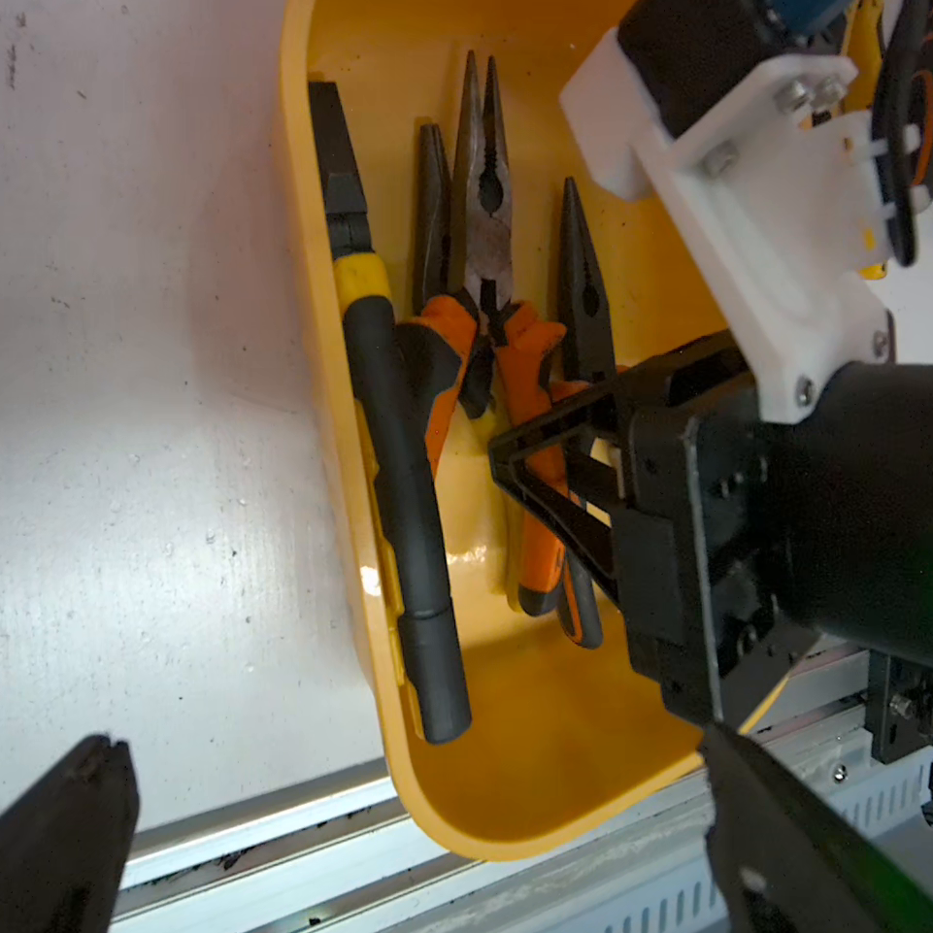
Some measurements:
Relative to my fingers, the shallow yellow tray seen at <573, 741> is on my right.
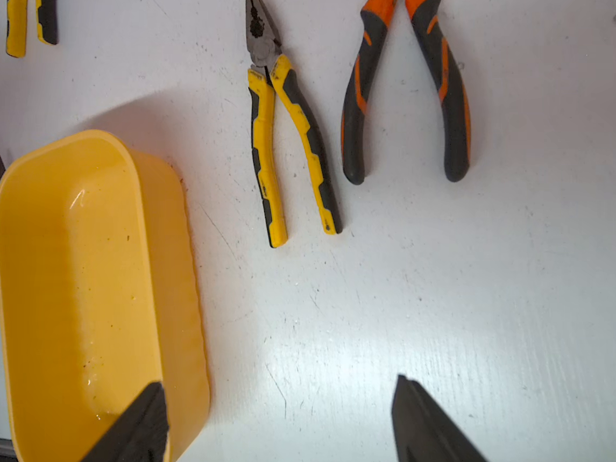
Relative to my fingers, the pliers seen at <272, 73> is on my left.
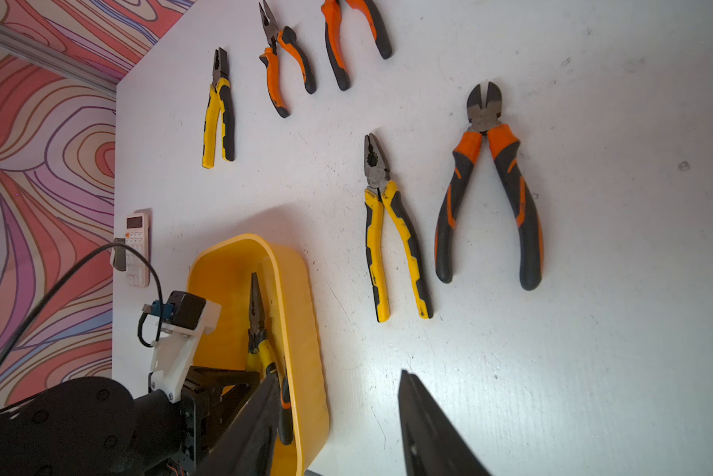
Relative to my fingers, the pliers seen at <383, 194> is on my right.
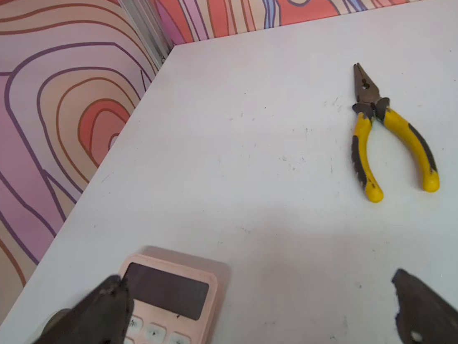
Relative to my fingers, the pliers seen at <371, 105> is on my right.
